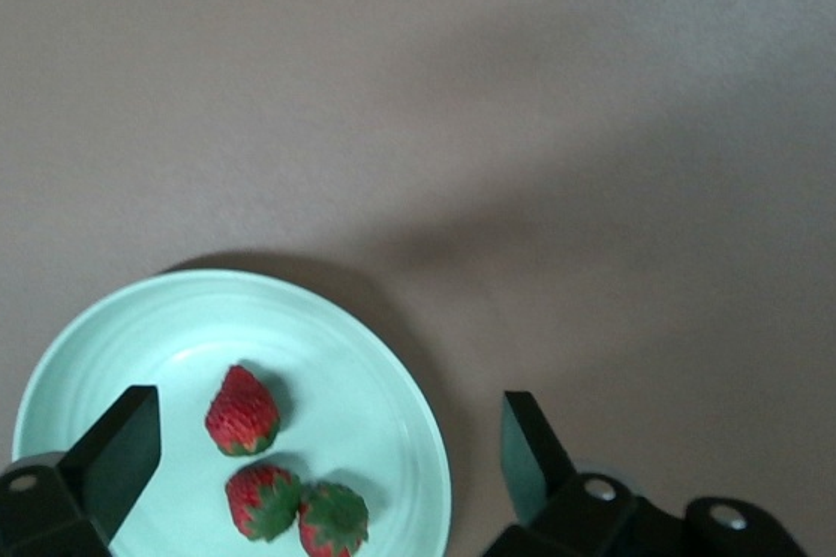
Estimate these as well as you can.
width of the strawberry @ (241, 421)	31 millimetres
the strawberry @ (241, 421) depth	246 millimetres
